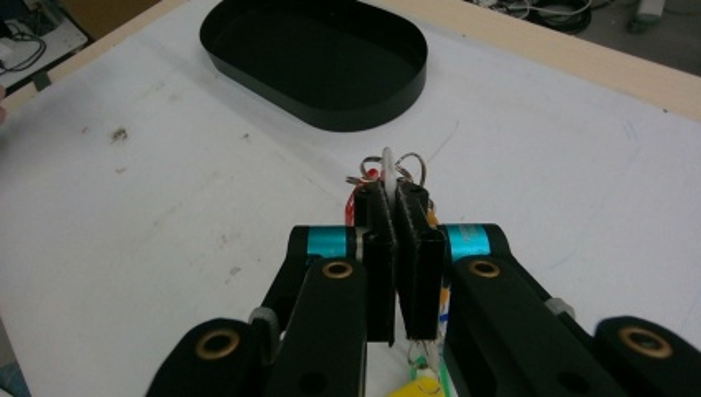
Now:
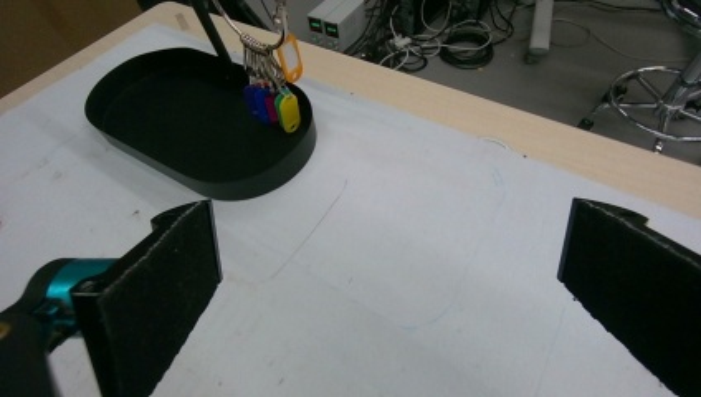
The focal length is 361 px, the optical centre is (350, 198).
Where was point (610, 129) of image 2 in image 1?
out of view
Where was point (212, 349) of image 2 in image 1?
hidden
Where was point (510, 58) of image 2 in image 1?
[609, 26]
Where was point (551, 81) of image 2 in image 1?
[658, 54]
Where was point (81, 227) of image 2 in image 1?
[196, 145]
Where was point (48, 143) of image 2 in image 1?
[163, 68]
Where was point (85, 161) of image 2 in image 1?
[197, 86]
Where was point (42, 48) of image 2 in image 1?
out of view
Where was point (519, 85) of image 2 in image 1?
hidden
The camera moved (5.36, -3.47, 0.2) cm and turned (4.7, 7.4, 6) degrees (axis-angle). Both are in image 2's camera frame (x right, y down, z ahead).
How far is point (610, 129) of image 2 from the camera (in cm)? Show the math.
In image 1: out of view, so can't triangulate
Depth ≈ 117.0 cm
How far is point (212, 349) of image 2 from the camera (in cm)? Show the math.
In image 1: hidden, so can't triangulate
Depth ≈ 27.0 cm
